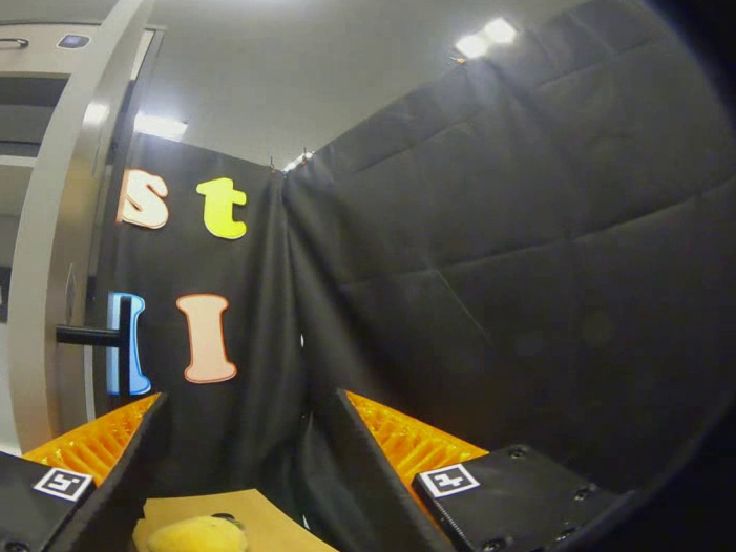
camera-to-point at x=81, y=470 distance:
5.9 cm
the point at x=99, y=429 depth from viewpoint:
8.7 cm
the point at x=422, y=109 z distance from camera:
89.1 cm
proximity winner the point at x=379, y=494 vs the point at x=497, y=165:
the point at x=379, y=494
farthest of the point at x=263, y=298 and the point at x=14, y=85:
the point at x=263, y=298
range the point at x=99, y=429 to the point at x=422, y=109:
105.6 cm
the point at x=379, y=494 → the point at x=497, y=165 length:
80.8 cm
